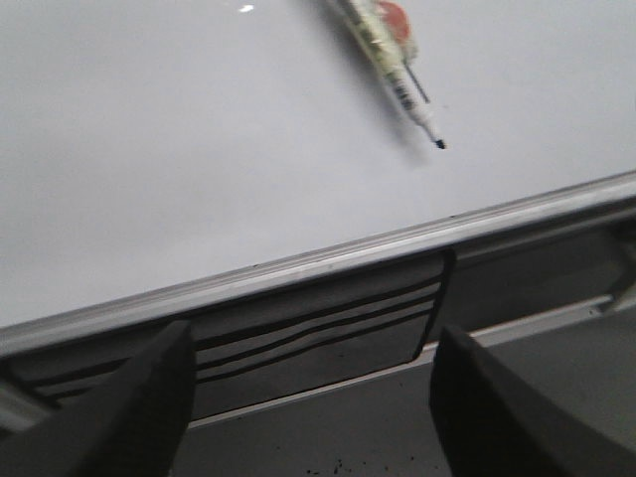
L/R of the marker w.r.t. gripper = Right.
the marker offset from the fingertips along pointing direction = 173 mm.
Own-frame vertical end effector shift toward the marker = Up.
